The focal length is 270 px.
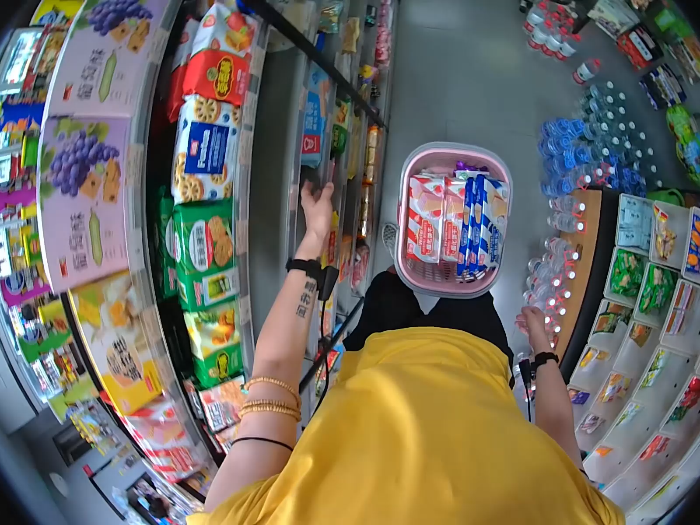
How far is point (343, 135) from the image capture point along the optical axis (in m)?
0.807

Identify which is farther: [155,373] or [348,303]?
[348,303]

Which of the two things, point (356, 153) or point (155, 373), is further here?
point (356, 153)

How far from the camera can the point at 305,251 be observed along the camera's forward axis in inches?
19.83

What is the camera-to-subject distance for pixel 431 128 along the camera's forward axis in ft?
5.020

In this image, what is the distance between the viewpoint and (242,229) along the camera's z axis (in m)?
0.422

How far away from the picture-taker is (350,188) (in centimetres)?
103.9

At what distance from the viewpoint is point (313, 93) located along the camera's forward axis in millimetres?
567

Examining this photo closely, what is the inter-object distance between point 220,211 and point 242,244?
73 mm

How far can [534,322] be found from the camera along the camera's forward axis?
56.4 centimetres

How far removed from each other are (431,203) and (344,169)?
347mm

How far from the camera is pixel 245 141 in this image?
375mm

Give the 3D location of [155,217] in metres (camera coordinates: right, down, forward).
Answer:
(-0.311, -0.070, 0.345)

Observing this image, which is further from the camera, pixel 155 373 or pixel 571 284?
pixel 571 284

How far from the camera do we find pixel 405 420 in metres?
0.259

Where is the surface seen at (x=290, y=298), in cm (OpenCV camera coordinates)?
(-10.3, 6.2, 45.6)

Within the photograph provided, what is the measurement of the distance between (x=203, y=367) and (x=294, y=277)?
0.791ft

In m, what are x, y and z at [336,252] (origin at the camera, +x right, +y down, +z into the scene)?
(-0.047, -0.036, 0.942)

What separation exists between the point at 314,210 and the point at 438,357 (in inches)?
14.29

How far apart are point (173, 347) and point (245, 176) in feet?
1.386

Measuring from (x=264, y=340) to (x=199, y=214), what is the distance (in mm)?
223
